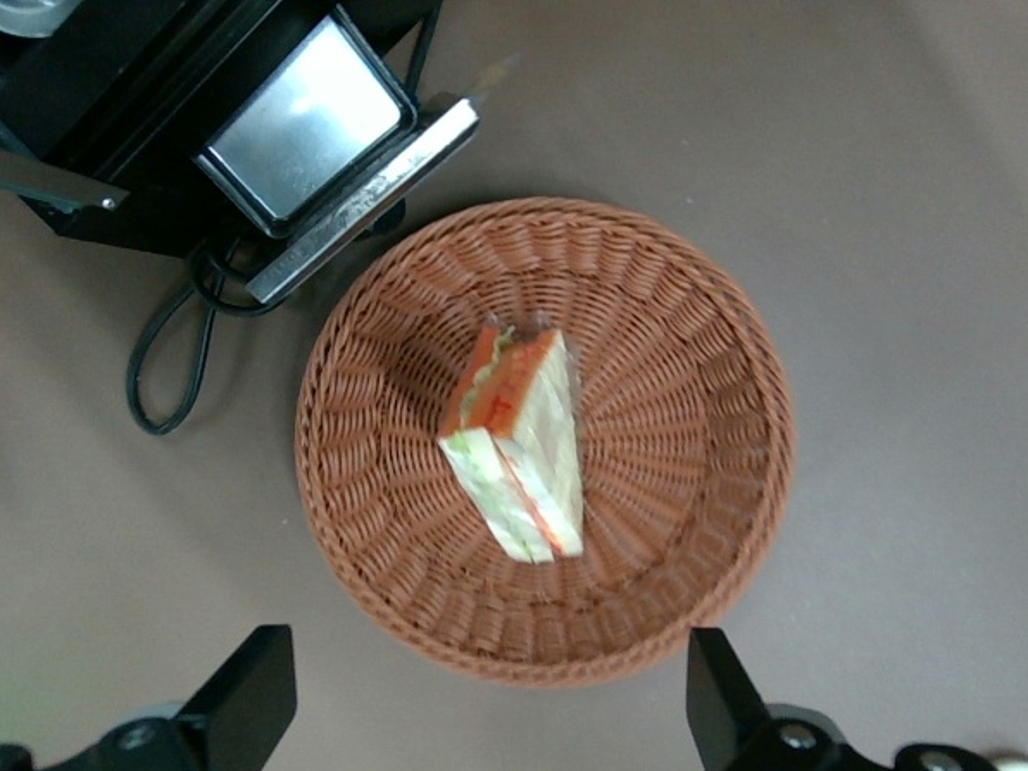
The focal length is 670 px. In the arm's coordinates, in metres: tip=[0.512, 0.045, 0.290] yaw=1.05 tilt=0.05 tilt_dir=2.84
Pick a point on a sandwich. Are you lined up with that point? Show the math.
Sandwich: at (516, 449)
Spot straight below the gripper: (524, 483)
Gap right in the image: about -0.003 m
Gap up in the image: about 0.020 m
Image right, in the arm's axes = (cos(yaw), sin(yaw)) = (cos(1.05), sin(1.05)) = (0.498, 0.867)
Image up, in the arm's axes = (-sin(yaw), cos(yaw)) = (-0.867, 0.498)
Move = gap right * image right + gap up * image up = -0.003 * (0.498, 0.867) + 0.020 * (-0.867, 0.498) = (-0.019, 0.007) m
Goal = tip + move = (0.512, 0.045) + (-0.019, 0.007) = (0.493, 0.052) m
Distance to move = sqrt((-0.019)^2 + 0.007^2) = 0.02025 m
Lined up (within 0.02 m)? 0.02025 >= 0.02, so no
